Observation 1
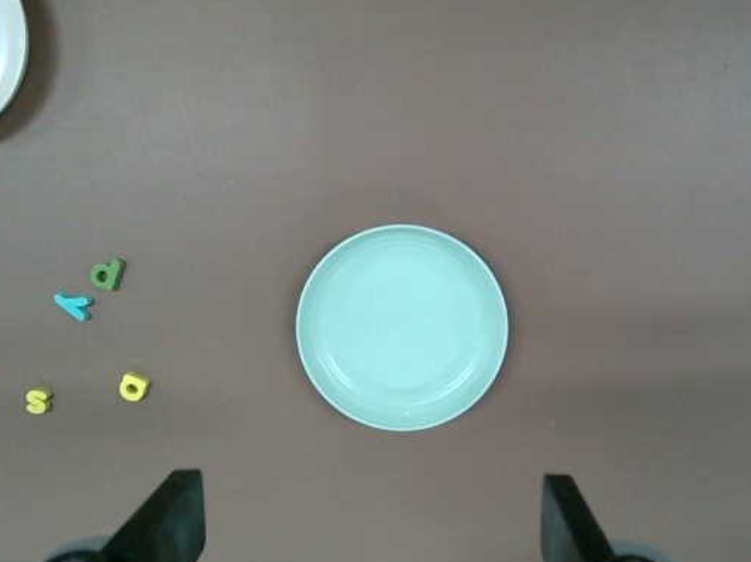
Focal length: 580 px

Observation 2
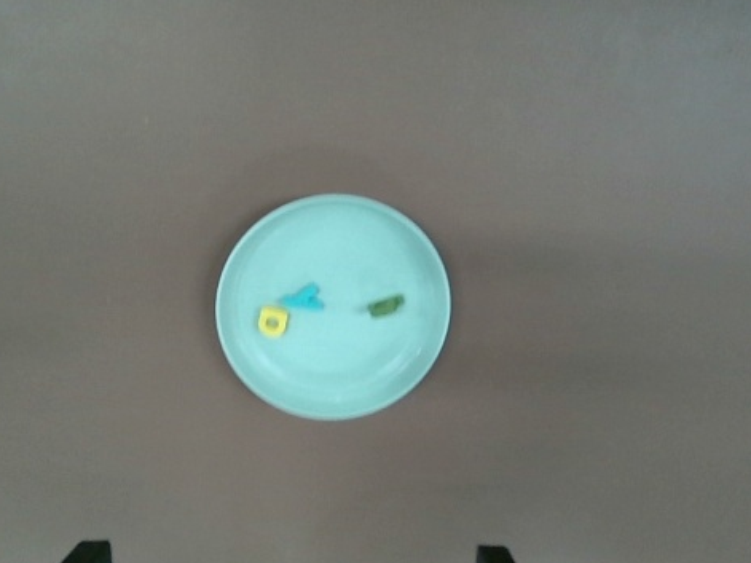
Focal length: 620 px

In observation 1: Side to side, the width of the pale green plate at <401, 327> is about 19.9 cm.
